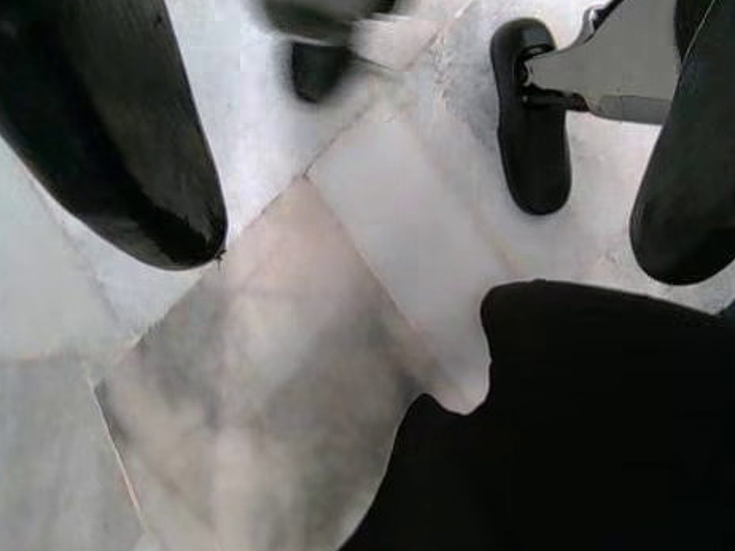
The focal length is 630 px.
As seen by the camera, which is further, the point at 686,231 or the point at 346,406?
the point at 346,406

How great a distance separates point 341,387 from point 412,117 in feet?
0.90

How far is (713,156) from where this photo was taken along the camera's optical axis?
0.247ft

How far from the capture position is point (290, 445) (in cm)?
64.0

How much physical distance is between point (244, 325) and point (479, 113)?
0.31 m

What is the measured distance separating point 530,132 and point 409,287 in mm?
187

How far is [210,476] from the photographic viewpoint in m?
0.64

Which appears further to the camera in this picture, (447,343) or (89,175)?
(447,343)

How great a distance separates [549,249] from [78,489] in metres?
0.53

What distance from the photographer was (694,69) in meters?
0.08

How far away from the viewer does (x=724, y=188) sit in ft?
0.24

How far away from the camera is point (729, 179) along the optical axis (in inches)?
2.85

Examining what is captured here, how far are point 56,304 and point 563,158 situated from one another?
50.6 cm

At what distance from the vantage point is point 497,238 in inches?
24.53

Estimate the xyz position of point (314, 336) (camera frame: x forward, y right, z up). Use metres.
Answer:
(0.632, -0.053, -0.062)

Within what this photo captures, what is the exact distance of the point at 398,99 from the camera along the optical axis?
24.16 inches

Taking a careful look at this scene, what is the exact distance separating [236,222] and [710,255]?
57.1 centimetres

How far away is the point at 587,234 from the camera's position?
0.62 meters

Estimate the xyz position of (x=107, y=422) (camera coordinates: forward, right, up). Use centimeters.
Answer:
(63.3, -25.5, -14.6)

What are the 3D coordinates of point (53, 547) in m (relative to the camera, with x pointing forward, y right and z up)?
(0.636, -0.312, -0.271)

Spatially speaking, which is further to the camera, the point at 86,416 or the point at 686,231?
the point at 86,416
